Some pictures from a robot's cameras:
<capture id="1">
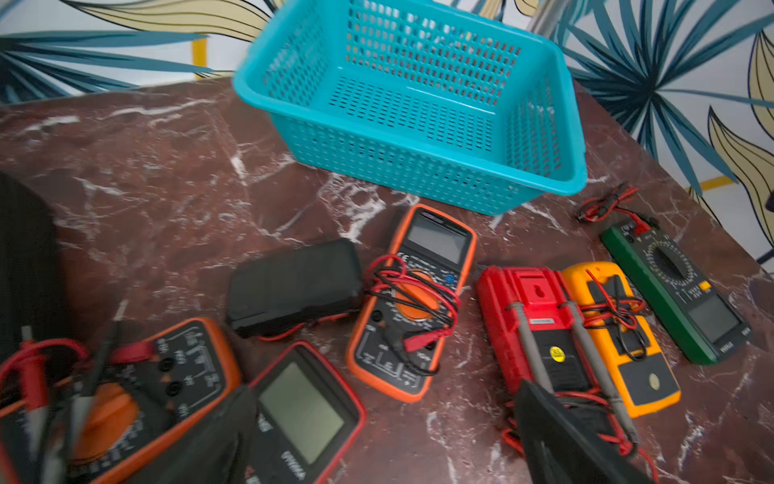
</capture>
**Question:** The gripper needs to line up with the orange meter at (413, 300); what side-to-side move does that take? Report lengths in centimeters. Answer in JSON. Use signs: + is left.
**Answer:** {"left_cm": -2.4}

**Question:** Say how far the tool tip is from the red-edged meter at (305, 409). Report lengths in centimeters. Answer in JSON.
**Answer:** {"estimate_cm": 15.0}

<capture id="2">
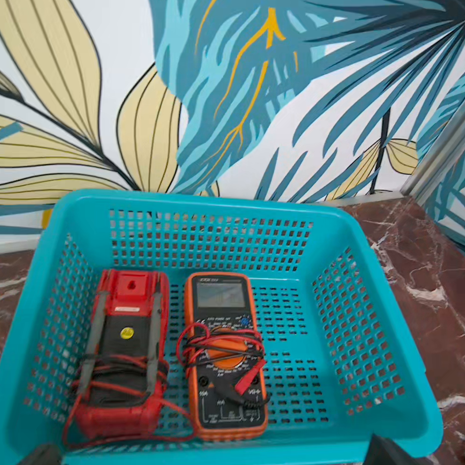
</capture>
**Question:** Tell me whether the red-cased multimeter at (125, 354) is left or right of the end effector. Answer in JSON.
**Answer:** {"estimate": "left"}

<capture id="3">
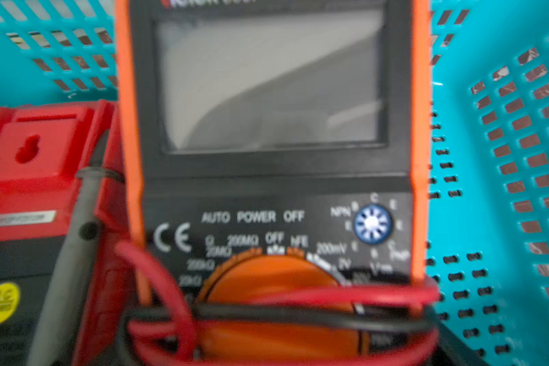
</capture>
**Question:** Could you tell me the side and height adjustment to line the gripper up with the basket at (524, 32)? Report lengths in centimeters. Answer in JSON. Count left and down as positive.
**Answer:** {"left_cm": -13.5, "down_cm": -9.2}

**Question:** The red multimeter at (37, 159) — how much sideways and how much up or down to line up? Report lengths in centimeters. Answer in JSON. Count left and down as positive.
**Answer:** {"left_cm": 10.1, "down_cm": -4.7}

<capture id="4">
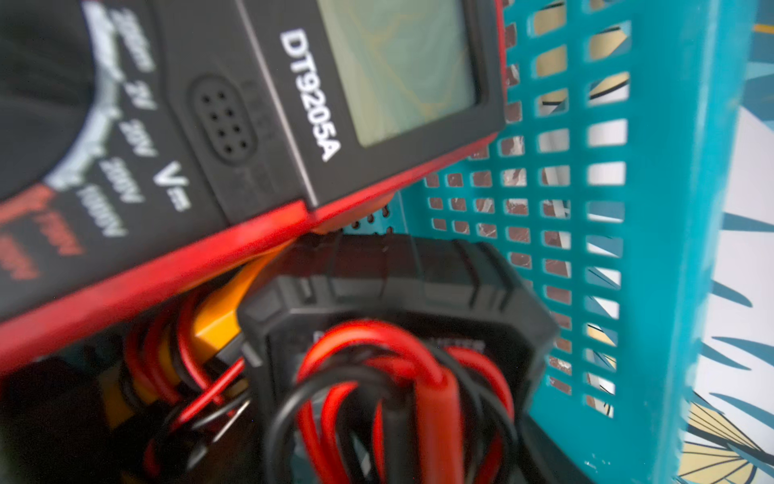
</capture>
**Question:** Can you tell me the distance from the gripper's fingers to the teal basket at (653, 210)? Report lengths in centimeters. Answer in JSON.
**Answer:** {"estimate_cm": 9.6}

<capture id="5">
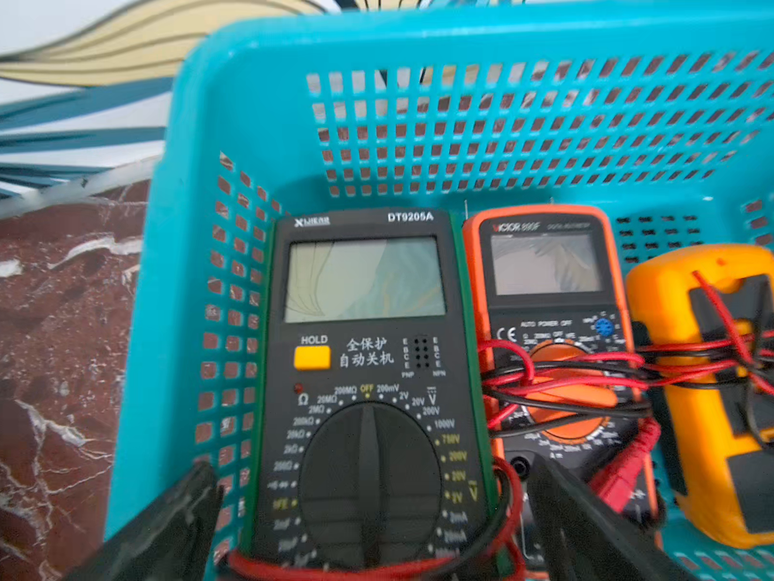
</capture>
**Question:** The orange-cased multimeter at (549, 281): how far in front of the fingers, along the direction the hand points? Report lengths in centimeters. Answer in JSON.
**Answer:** {"estimate_cm": 9.1}

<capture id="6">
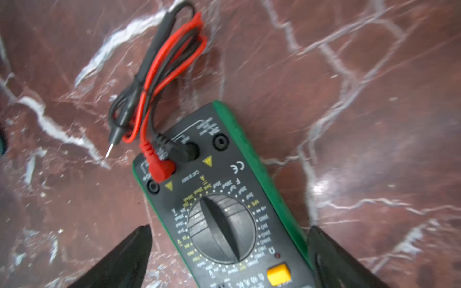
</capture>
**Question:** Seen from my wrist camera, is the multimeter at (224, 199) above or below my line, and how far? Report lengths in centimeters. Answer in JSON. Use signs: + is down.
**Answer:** {"down_cm": -1.6}

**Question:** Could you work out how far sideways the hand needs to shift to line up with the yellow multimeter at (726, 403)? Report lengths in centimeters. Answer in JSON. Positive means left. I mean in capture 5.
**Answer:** {"left_cm": -17.5}

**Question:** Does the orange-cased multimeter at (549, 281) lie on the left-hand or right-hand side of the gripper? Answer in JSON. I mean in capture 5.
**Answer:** {"estimate": "right"}

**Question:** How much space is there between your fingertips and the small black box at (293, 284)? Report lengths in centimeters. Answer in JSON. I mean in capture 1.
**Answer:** {"estimate_cm": 16.6}

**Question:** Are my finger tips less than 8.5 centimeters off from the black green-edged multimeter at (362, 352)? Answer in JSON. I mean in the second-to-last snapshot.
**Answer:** {"estimate": true}

